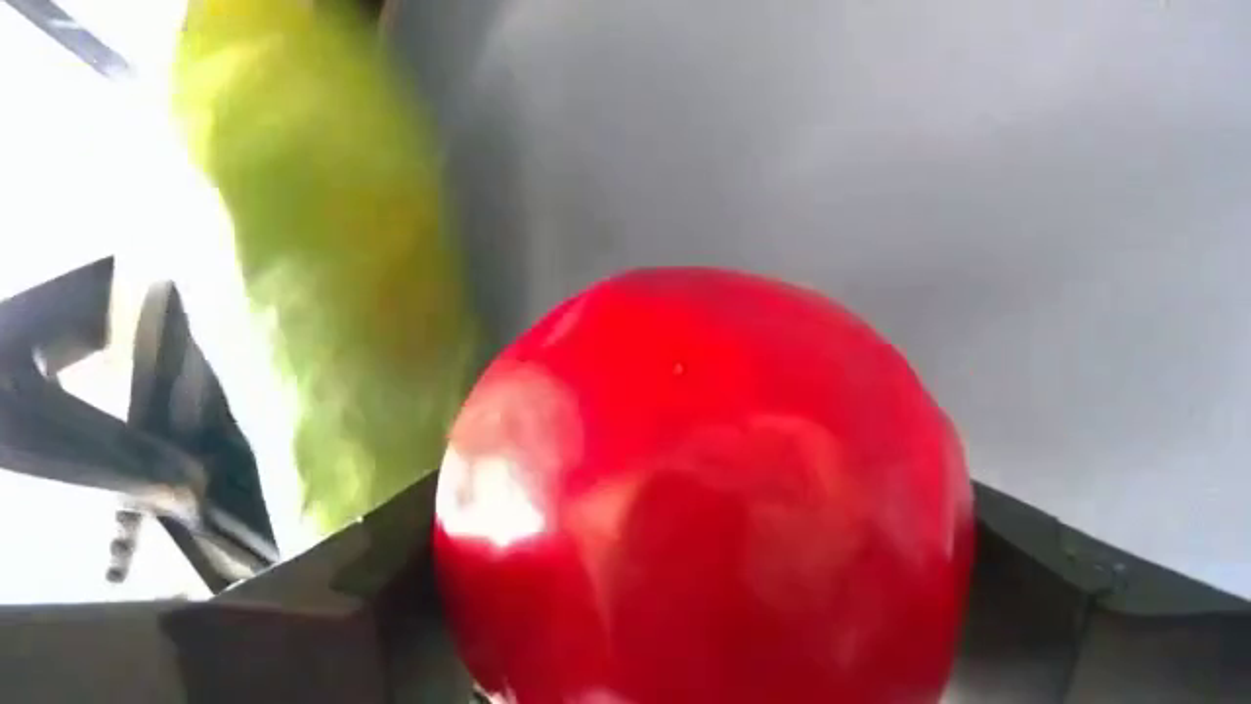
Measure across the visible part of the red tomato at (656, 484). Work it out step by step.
Real size: about 5.9 cm
Endpoints: (438, 484), (968, 484)
Size in pixels = 968 - 438 = 530 px
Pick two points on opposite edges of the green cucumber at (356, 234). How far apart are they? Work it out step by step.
Real size: about 3.4 cm
Endpoints: (243, 271), (444, 206)
Size in pixels = sqrt((444 - 243)^2 + (271 - 206)^2) = 211 px
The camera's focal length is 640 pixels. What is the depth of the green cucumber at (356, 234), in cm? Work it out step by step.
Depth = focal length * real size / size in pixels = 640 * 3.4 / 211 = 10.3 cm
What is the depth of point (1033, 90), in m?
0.093
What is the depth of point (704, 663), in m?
0.059
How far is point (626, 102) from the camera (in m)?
0.109
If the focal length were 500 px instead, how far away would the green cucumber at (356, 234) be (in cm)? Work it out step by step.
Depth = focal length * real size / size in pixels = 500 * 3.4 / 211 = 8.1 cm
